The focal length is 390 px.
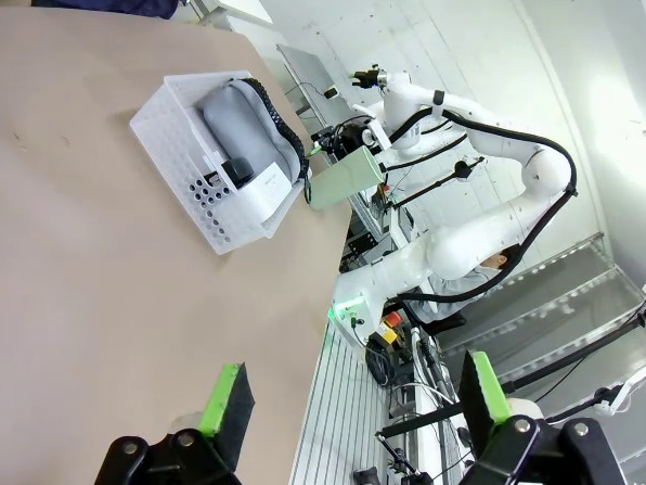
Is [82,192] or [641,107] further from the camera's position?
[641,107]

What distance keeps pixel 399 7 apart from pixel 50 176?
3488 millimetres

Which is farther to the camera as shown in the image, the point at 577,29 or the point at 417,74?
the point at 417,74

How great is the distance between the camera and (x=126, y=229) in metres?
0.342

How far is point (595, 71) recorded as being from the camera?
2296mm

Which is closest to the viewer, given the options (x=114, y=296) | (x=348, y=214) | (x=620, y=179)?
(x=114, y=296)

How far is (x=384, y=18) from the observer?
306.4 cm

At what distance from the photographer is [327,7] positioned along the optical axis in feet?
10.237

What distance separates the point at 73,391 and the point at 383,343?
1055 millimetres

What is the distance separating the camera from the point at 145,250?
354 mm

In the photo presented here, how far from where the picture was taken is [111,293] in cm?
29.6

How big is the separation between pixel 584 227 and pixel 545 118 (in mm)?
1204

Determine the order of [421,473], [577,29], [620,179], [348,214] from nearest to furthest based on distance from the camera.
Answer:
[421,473], [348,214], [577,29], [620,179]

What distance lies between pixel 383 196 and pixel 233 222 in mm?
2129

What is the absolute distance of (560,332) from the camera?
3.144 metres

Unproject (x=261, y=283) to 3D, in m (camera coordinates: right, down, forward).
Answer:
(-0.082, 0.055, 0.521)

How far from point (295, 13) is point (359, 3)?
1.960ft

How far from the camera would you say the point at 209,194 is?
42.2 centimetres

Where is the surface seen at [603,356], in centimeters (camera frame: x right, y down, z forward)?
(226.2, 91.1, 251.1)

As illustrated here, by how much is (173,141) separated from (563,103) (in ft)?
12.008

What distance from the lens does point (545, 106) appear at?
3023mm

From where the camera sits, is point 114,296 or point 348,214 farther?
point 348,214

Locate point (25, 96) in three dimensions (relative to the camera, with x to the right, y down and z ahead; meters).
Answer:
(-0.276, -0.137, 0.272)
